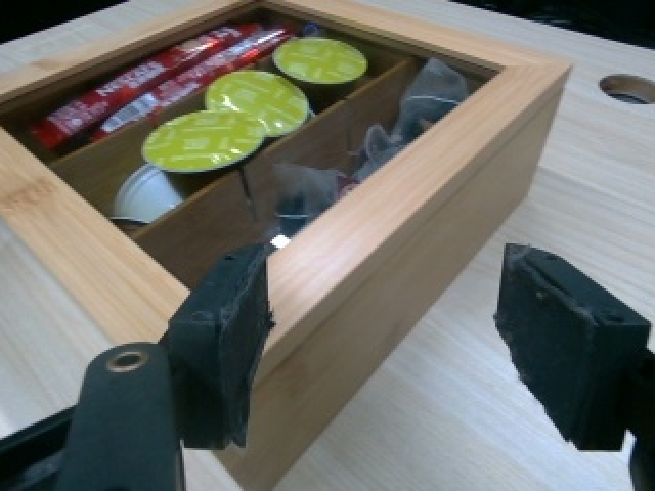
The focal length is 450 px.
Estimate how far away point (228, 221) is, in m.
0.196
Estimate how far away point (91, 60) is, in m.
0.245
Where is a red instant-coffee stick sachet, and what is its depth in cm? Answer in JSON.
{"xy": [97, 105], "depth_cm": 24.2}
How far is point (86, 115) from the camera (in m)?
0.238
